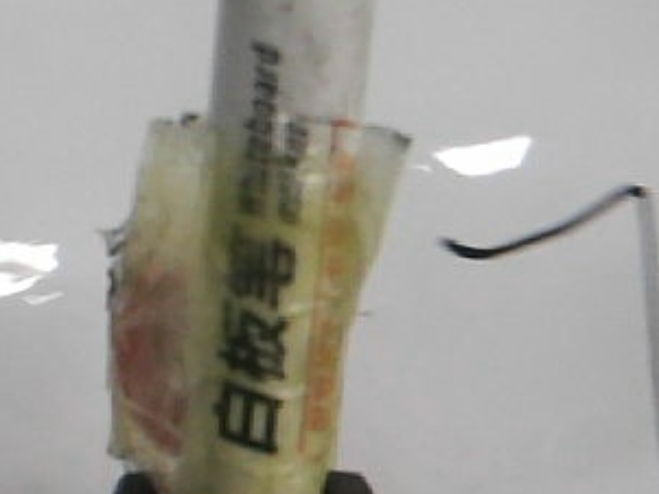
nearest pick (the point at (x=382, y=318), the white marker located at (x=287, y=97)): the white marker located at (x=287, y=97)
camera range to the point at (x=414, y=412): 10 in
the point at (x=357, y=370) camera depth: 9 in
